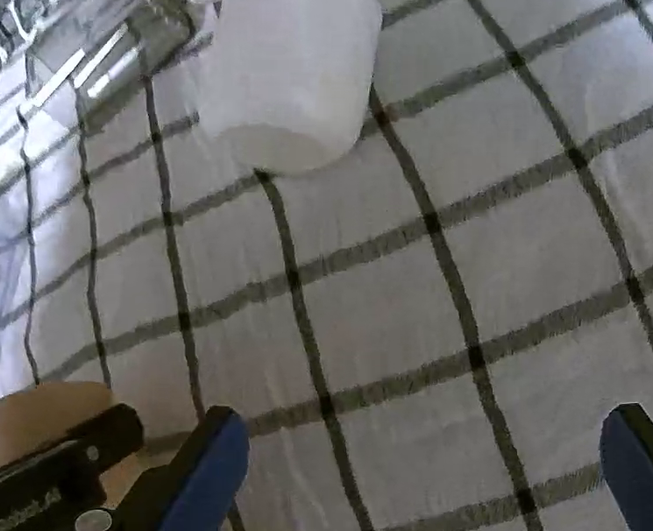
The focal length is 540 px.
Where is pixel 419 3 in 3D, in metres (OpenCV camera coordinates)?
(0.039, -0.122, 0.228)

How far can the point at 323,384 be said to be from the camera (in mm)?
199

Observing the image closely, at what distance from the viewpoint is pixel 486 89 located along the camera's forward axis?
0.661 ft

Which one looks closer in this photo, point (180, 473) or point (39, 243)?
point (180, 473)

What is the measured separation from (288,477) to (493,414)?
8.2 cm

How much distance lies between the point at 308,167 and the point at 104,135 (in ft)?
0.525

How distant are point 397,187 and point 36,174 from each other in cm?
26.1

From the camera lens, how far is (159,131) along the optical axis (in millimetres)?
278

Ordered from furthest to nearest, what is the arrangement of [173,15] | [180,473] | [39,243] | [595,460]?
[39,243] > [173,15] > [595,460] > [180,473]

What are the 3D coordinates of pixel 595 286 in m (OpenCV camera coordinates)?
(0.089, 0.007, 0.165)

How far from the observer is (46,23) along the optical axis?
39.5 cm

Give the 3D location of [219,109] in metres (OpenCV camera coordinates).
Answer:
(-0.040, -0.056, 0.190)

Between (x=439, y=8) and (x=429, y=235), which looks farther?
(x=439, y=8)

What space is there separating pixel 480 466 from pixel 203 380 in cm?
11.9

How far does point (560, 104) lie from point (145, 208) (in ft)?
0.660

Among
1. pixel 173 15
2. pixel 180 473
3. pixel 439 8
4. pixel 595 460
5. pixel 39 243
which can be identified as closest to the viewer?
pixel 180 473

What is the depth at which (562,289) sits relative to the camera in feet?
0.556

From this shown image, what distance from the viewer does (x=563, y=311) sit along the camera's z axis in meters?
0.168

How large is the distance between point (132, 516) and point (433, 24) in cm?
22.1

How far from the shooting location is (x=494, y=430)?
168mm

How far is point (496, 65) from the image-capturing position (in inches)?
7.98

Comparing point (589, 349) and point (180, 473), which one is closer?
point (180, 473)

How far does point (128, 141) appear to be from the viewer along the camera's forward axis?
28.9cm
